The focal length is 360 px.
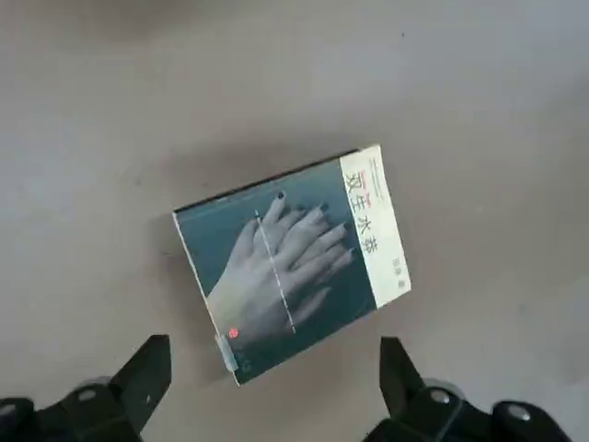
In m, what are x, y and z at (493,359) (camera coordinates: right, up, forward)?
(0.274, -0.185, 0.492)

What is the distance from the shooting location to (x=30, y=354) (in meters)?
0.286

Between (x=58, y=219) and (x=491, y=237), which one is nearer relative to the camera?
(x=58, y=219)

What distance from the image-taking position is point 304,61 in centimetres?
33.6

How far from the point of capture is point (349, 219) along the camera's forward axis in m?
0.358

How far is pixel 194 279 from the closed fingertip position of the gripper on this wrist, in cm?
19.4

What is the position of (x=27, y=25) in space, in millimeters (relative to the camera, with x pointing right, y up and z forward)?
(-195, 145, 258)

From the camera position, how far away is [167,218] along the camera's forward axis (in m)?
0.313

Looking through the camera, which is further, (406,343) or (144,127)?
(406,343)

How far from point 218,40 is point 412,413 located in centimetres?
31.5

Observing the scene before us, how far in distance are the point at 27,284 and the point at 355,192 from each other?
0.294 metres

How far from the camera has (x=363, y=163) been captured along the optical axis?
0.357 metres

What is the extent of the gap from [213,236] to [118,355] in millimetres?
138

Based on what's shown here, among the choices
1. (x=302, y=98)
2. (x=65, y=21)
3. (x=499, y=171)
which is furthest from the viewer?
(x=499, y=171)

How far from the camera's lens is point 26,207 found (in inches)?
10.72

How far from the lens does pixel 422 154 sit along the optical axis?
1.318ft

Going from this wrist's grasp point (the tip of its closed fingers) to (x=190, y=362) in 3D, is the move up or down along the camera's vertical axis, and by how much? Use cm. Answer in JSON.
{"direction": "down", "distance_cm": 7.9}

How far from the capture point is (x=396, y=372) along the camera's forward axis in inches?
4.39

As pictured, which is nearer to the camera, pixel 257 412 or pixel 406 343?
pixel 257 412

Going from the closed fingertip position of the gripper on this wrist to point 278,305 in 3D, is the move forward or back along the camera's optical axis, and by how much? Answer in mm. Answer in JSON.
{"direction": "forward", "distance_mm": 176}

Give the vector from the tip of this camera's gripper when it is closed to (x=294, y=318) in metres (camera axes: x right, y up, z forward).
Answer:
(0.007, -0.037, 0.184)

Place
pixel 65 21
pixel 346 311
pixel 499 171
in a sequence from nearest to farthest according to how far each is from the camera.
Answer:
pixel 65 21 < pixel 346 311 < pixel 499 171

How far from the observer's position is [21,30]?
257mm

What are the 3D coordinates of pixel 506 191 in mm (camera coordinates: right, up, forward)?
(271, 44, 457)

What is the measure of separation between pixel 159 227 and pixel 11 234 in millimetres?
107

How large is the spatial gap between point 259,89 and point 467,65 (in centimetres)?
25.2

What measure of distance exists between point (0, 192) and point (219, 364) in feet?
0.764
